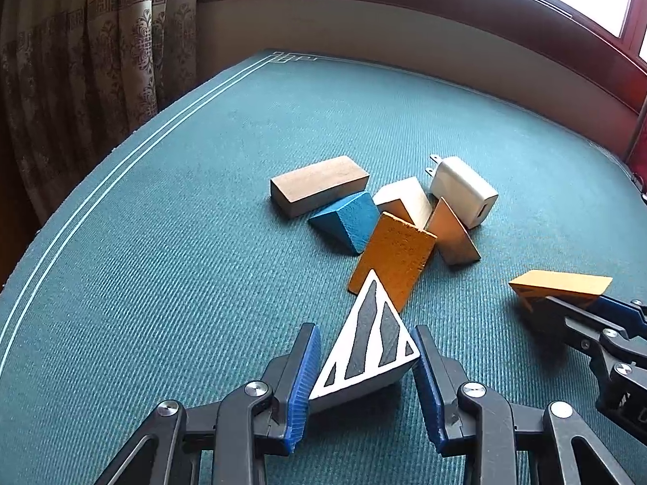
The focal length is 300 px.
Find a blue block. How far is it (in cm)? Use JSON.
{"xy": [350, 219], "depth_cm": 16.3}
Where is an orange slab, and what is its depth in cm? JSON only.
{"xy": [399, 250], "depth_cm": 14.5}
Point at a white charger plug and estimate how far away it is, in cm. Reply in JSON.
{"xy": [466, 192], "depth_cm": 18.5}
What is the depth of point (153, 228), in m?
0.152
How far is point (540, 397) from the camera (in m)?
0.123
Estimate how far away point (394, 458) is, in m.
0.100
